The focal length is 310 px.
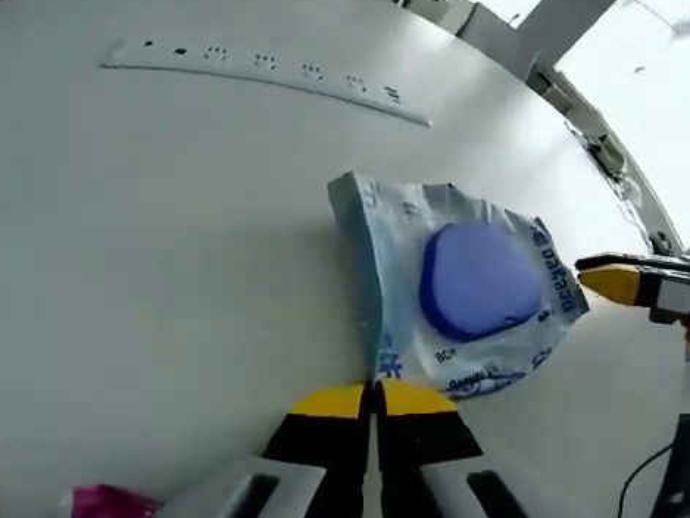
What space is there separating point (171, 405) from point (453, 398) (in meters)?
0.127

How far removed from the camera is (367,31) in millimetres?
354

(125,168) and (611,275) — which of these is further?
(611,275)

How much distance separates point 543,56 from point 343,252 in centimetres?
283.6

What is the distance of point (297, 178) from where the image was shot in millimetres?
165

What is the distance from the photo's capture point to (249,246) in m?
0.134

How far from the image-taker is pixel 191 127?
0.150 meters

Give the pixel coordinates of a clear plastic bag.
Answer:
[400, 227]

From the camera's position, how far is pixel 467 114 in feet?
1.115

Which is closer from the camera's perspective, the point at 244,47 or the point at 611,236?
the point at 244,47

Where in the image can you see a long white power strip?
(261, 71)

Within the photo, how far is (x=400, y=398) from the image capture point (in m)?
0.094

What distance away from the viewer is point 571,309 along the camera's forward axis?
201mm

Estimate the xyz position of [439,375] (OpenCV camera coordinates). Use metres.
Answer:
(0.043, 0.055, 0.132)

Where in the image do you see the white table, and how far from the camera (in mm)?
[114, 234], 107 mm

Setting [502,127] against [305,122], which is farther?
[502,127]

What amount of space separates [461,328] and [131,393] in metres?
0.151

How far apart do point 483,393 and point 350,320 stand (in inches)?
3.35

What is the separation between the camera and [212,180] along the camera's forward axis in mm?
141

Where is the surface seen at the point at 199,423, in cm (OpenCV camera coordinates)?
(-5.3, 5.9, 9.1)
